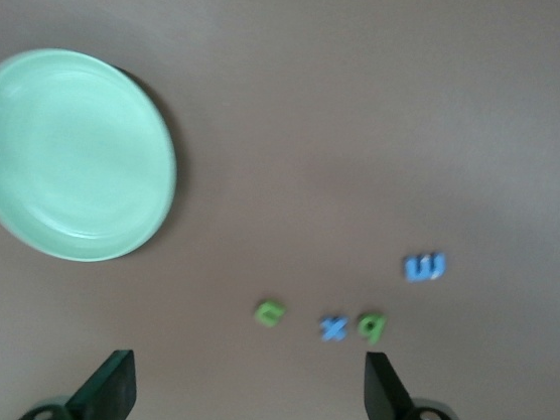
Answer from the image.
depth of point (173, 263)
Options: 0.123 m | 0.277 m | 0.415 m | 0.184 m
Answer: 0.415 m
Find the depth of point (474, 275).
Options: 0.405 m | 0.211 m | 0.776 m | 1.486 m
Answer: 0.405 m
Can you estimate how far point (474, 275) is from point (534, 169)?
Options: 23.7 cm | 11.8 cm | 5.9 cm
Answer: 11.8 cm
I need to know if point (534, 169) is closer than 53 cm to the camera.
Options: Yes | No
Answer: Yes
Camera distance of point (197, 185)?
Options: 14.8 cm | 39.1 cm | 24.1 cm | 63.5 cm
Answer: 39.1 cm
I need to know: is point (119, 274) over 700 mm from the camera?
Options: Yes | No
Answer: No
